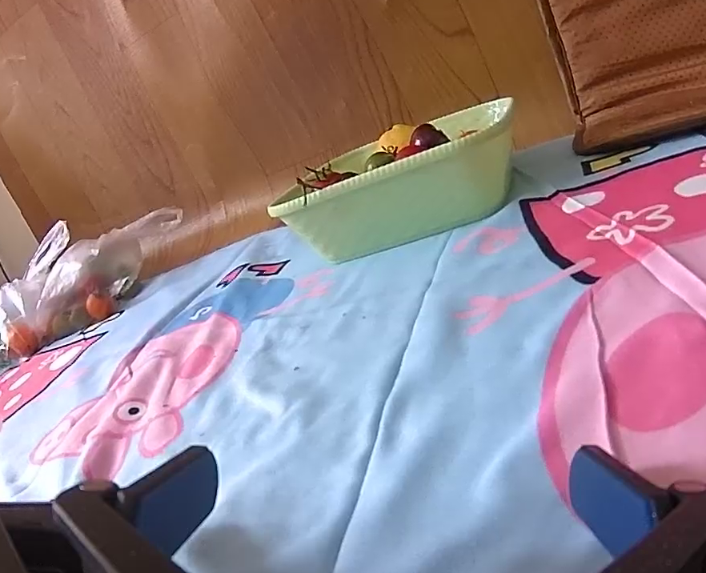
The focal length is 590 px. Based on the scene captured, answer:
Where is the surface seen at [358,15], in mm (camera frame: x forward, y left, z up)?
(525, -2, 256)

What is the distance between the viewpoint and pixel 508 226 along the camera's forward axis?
329 mm

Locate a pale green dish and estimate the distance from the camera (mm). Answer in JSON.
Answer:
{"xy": [406, 203], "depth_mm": 365}

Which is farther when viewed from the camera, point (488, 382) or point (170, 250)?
point (170, 250)

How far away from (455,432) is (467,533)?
4.4 centimetres

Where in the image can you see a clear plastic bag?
(66, 283)

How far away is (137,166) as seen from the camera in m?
0.692

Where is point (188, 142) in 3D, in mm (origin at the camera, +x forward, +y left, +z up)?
(654, 189, 165)

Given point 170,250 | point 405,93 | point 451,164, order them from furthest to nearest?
point 170,250 > point 405,93 > point 451,164

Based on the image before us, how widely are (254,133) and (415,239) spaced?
0.311 meters

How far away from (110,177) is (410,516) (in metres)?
0.668

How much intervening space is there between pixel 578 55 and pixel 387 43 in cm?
17.9

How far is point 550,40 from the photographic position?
19.08 inches

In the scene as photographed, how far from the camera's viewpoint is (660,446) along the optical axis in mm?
146

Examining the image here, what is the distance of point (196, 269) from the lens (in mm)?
609

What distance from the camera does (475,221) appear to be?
0.368 m

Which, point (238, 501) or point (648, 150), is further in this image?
point (648, 150)

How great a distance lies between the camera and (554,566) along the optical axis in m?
0.130

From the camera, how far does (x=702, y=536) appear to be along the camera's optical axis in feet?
0.226
